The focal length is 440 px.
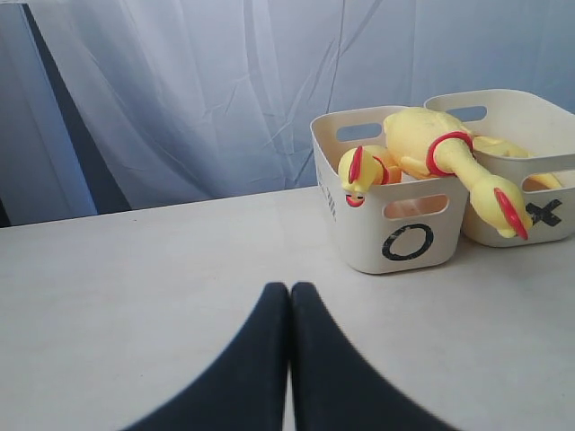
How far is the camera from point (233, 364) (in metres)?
0.077

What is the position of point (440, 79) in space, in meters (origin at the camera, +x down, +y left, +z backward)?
(-0.231, -0.308, -0.889)

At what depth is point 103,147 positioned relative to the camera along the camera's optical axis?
3.306ft

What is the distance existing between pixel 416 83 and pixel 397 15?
142mm

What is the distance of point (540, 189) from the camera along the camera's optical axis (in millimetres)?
592

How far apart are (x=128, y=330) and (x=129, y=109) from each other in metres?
0.532

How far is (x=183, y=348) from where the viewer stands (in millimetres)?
507

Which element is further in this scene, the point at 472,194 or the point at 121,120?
the point at 121,120

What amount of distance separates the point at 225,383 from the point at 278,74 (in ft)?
2.644

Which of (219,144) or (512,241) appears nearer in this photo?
(512,241)

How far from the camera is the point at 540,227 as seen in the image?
0.595 meters

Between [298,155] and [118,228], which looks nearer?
[118,228]

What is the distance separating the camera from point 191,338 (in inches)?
20.39

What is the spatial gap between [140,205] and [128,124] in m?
0.235

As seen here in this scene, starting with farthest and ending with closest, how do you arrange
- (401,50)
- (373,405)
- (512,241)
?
1. (401,50)
2. (512,241)
3. (373,405)

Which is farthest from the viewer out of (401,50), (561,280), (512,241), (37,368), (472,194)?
(401,50)

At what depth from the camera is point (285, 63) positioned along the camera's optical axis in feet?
2.704

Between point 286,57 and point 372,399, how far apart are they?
2.634 feet

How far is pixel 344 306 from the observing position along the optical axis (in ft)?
1.779

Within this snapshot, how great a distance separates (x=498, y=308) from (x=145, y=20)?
2.361ft

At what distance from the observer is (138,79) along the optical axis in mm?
869

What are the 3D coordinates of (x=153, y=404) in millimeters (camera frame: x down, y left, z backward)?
(211, 134, -450)

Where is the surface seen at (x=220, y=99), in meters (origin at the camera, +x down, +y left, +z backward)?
(-0.188, 0.129, -0.866)
